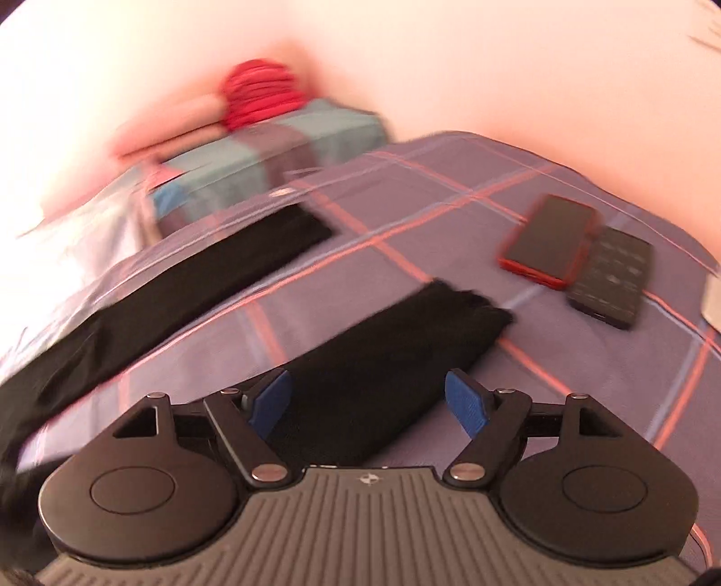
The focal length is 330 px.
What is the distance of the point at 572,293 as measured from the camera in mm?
261

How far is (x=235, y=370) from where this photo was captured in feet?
0.858

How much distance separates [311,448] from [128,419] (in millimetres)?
153

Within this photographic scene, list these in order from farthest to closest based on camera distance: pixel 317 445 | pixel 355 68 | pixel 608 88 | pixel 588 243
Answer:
pixel 355 68 > pixel 608 88 > pixel 588 243 > pixel 317 445

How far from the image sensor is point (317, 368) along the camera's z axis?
0.812 ft

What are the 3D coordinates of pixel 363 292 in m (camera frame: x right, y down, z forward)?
(-0.005, -0.002, 0.312)

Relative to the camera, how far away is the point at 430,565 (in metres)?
0.036

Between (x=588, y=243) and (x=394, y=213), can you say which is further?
(x=394, y=213)

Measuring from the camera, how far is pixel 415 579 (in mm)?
34

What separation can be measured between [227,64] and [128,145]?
573mm

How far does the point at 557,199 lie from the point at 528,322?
0.222 metres

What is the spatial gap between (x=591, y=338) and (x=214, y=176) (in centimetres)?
90.4

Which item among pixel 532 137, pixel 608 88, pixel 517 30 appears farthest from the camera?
pixel 532 137

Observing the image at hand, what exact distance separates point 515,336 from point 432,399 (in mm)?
89

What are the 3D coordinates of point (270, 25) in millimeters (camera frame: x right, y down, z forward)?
(-442, -1198, 1101)

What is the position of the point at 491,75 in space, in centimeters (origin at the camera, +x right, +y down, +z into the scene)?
(25.6, -46.0, 56.7)

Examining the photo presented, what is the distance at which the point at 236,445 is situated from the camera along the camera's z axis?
6.5 cm

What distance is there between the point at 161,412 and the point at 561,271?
1.056 ft

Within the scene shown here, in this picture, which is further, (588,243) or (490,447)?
(588,243)

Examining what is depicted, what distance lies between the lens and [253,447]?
65 millimetres

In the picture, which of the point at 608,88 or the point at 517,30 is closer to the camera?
the point at 608,88

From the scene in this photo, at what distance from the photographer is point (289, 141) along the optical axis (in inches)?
34.76

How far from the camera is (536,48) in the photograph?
444 millimetres
